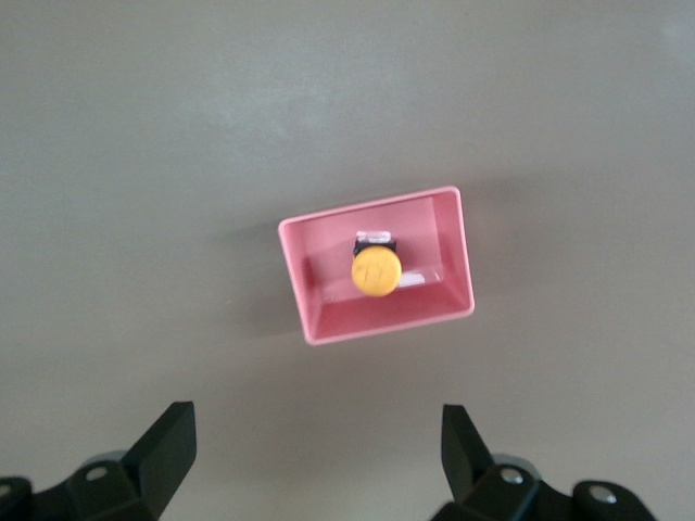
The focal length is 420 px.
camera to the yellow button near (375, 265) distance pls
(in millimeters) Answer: 326 mm
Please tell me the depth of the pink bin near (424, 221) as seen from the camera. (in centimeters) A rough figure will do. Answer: 40 cm
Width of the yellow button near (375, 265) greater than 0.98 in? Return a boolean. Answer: true
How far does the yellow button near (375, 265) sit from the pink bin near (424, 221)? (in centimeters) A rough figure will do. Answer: 10 cm
